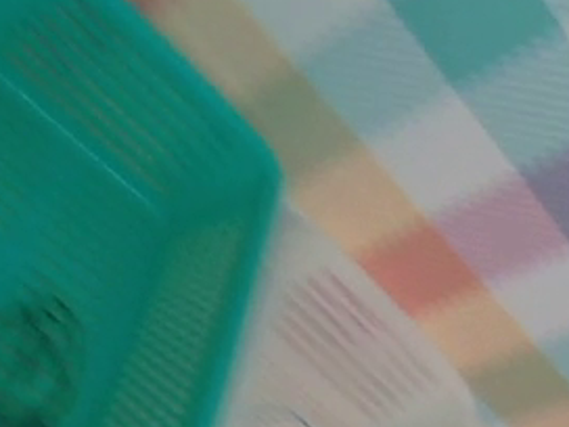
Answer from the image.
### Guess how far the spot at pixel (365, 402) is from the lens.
74.3 cm

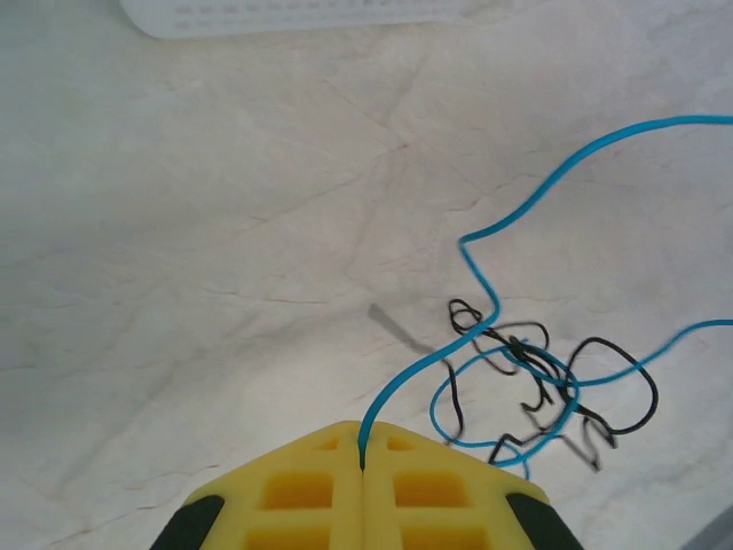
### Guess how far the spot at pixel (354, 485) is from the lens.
6.6 cm

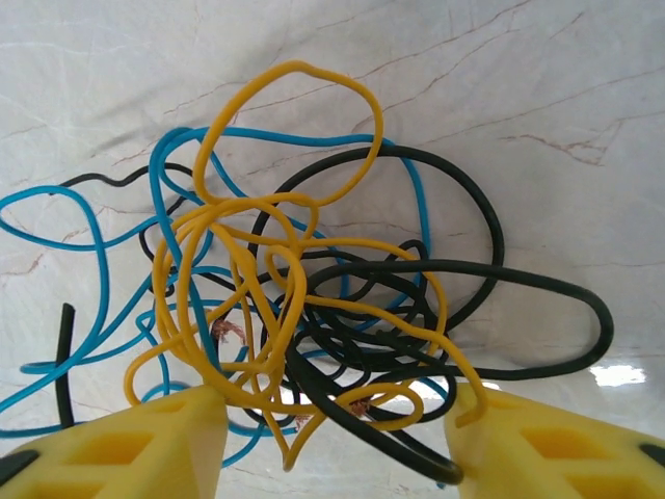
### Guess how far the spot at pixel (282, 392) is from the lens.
13.0 cm

